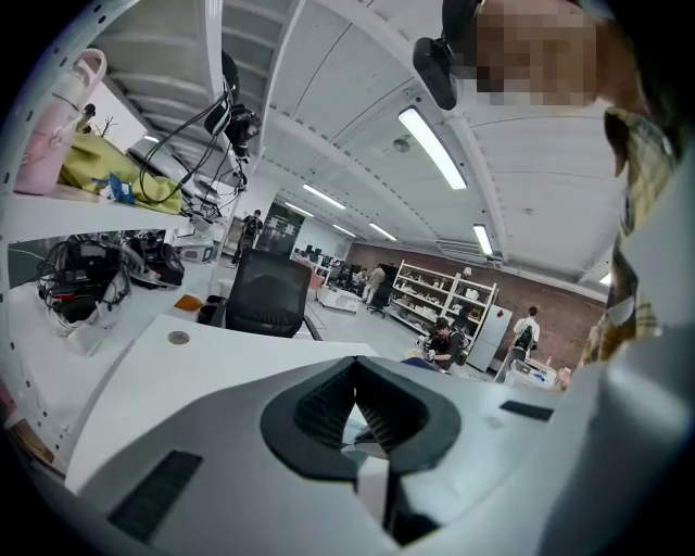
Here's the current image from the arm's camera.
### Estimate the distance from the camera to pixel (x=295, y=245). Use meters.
4.83 m

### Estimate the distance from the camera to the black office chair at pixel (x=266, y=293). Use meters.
0.96 m

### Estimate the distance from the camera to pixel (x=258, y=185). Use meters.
4.11 m

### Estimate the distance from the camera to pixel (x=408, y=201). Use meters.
3.30 m

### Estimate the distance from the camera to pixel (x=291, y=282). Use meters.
1.06 m

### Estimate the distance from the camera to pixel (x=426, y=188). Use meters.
2.59 m

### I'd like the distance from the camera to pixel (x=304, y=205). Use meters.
4.62 m

